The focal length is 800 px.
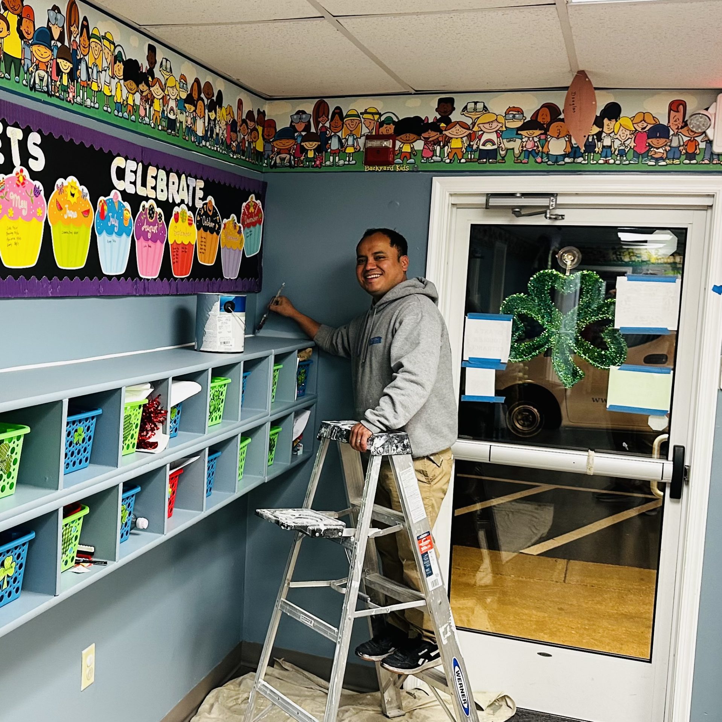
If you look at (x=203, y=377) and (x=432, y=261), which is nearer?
(x=203, y=377)

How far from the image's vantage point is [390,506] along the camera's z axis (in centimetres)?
279

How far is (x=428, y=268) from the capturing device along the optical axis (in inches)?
118

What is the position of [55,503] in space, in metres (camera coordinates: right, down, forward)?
(-0.64, 0.30, 1.68)

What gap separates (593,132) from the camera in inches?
110

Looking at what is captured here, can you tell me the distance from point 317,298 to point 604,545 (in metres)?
1.46

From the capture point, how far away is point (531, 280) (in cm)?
299

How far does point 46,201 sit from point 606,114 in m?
1.88

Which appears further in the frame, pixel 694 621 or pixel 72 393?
pixel 694 621

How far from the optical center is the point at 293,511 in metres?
2.55

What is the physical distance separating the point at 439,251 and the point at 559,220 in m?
0.45

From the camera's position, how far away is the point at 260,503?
3295 mm

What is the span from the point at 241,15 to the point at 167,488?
1.29 metres

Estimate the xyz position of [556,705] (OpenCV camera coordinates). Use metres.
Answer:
(0.75, 1.32, 3.06)

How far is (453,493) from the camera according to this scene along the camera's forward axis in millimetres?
3146

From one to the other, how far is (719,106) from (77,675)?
2.69 m

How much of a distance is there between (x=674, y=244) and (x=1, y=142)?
86.5 inches

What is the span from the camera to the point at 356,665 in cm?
320

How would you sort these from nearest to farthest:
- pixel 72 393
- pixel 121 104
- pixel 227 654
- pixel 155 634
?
1. pixel 72 393
2. pixel 121 104
3. pixel 155 634
4. pixel 227 654

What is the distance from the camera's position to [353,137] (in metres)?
3.05

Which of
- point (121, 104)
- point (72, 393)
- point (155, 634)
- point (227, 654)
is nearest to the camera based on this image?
point (72, 393)

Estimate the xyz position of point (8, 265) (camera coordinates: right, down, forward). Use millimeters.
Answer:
(-829, -226, 1884)

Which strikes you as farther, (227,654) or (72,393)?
(227,654)
